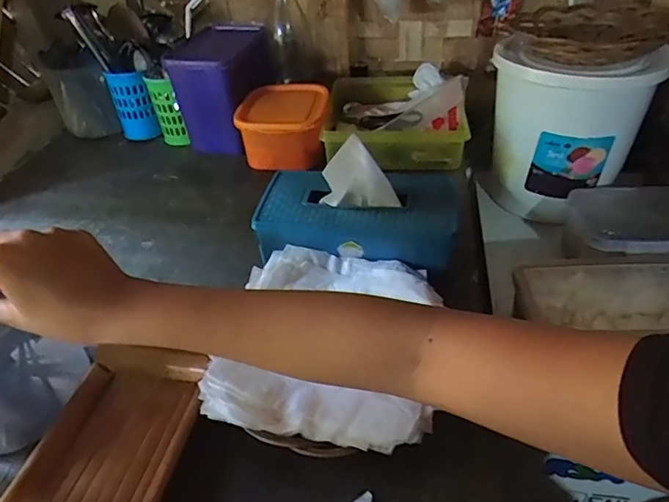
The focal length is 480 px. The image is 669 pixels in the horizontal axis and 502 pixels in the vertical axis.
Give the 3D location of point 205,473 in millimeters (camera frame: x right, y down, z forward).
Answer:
(-105, 181, 387)

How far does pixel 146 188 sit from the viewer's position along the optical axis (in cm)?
78.1

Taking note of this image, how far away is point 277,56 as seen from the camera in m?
0.853

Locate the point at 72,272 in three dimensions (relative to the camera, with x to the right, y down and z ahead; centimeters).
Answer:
(-18.2, 1.5, 33.0)

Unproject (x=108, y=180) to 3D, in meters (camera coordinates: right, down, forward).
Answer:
(-0.386, -0.121, 0.813)

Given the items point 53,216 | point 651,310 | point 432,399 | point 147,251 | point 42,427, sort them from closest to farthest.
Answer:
point 432,399
point 42,427
point 651,310
point 147,251
point 53,216

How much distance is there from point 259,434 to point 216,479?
47 millimetres

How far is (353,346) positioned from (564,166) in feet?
1.799

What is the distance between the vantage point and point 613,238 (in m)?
0.621

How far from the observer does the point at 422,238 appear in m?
0.546

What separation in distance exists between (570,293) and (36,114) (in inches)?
40.35

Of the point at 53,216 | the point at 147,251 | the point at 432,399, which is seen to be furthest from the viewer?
the point at 53,216

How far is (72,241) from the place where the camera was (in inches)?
13.71

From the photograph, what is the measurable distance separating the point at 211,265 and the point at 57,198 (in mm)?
364

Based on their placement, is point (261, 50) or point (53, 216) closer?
point (53, 216)

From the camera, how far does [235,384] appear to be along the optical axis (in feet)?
1.393

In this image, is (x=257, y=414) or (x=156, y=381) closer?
(x=257, y=414)

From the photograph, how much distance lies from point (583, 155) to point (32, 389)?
743 mm

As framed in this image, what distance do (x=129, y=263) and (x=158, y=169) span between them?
251 millimetres

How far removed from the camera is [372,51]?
100.4 centimetres

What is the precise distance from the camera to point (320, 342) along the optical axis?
1.089ft

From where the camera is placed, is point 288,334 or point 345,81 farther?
point 345,81

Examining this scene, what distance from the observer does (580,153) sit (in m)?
0.695
